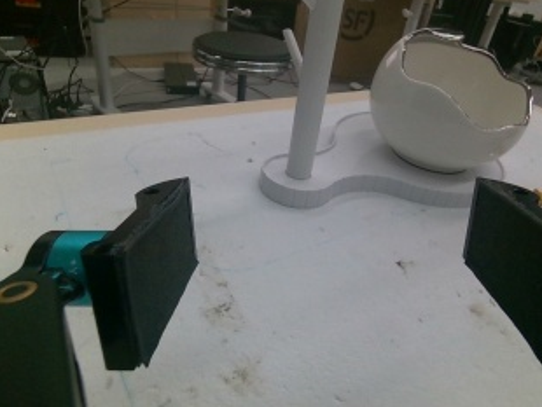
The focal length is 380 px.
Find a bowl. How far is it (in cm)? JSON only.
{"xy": [450, 100], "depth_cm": 27.5}
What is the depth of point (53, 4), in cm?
188.7
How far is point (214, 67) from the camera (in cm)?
108.4
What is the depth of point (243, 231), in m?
0.25
